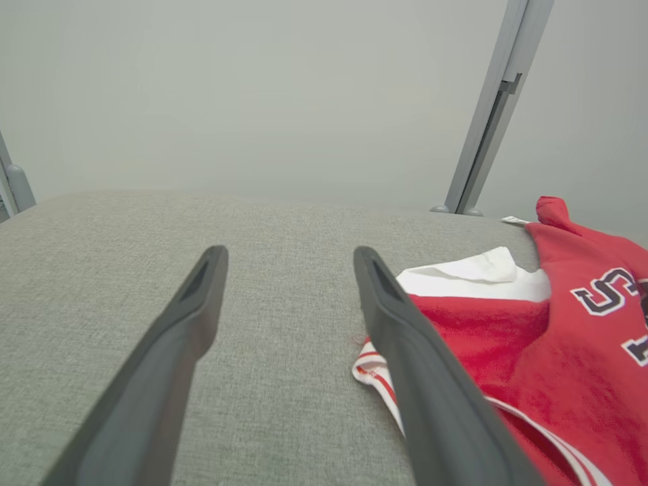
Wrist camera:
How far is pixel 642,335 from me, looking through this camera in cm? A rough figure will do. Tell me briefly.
18 centimetres, roughly.
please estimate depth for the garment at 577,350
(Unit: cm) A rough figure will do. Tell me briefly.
Estimated at 18 centimetres.
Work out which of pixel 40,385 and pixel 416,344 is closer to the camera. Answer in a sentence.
It's pixel 416,344.
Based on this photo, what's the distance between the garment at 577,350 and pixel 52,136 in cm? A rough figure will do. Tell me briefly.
About 89 centimetres, straight-line.
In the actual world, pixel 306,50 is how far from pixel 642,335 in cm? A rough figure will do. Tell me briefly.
Just about 56 centimetres.
